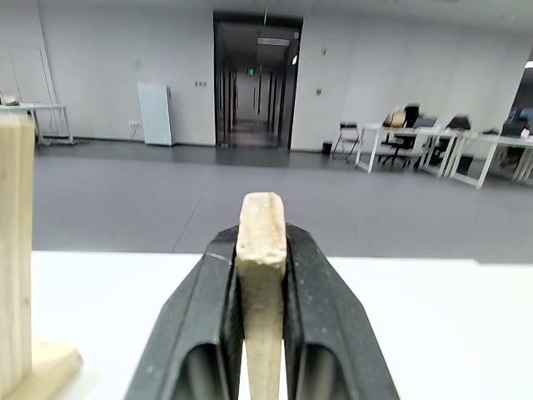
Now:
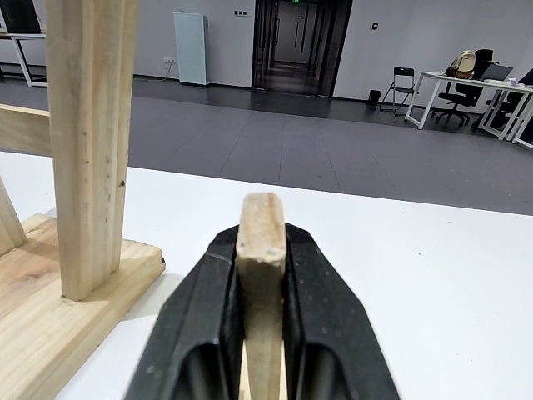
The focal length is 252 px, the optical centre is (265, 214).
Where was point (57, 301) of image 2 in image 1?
out of view
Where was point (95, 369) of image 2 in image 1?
out of view
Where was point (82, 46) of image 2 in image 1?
out of view
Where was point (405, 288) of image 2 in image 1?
hidden
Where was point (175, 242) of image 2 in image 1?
[99, 334]
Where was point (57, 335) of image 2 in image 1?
out of view
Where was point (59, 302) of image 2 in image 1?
out of view
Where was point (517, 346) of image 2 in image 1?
out of view
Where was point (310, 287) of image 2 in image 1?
on the gripper
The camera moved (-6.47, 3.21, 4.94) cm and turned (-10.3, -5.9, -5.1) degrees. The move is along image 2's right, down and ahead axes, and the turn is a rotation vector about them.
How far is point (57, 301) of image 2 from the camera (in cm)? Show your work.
Match in image 1: out of view, so can't triangulate
Depth ≈ 15.9 cm
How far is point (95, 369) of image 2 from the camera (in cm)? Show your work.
Match in image 1: out of view, so can't triangulate
Depth ≈ 15.2 cm
